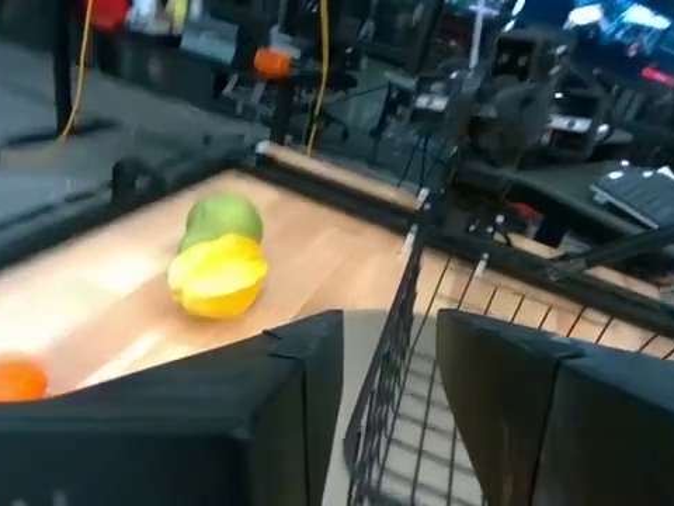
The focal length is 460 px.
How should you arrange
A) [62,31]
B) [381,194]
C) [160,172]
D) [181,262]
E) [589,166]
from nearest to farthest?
[181,262], [160,172], [381,194], [589,166], [62,31]

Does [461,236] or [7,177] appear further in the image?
[7,177]

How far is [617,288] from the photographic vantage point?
0.677m

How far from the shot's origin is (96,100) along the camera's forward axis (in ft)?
10.788

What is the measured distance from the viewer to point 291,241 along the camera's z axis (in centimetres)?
60.3

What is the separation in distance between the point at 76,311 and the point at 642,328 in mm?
699

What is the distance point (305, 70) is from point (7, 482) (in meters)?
2.673

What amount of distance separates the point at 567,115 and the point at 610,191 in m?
0.527

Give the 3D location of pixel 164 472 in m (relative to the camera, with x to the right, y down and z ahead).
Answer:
(-0.014, 0.017, 0.036)

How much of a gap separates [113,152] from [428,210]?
2.568 meters

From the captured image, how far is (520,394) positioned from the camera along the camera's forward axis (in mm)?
71

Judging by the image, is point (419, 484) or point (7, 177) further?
point (7, 177)

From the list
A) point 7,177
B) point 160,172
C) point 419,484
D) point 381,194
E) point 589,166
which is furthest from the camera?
point 7,177

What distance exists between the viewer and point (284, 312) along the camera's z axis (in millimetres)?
467

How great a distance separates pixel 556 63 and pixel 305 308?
351 millimetres

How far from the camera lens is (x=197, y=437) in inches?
1.39

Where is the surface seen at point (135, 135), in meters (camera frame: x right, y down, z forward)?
(-1.327, -0.773, 3.026)

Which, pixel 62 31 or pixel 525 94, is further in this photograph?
pixel 62 31

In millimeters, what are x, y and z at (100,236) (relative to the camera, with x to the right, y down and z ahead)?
(-259, -18, 503)

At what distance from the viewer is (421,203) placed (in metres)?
0.819

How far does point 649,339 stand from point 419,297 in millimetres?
336

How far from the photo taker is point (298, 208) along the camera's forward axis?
0.702 metres

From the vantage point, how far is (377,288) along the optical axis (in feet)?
1.806
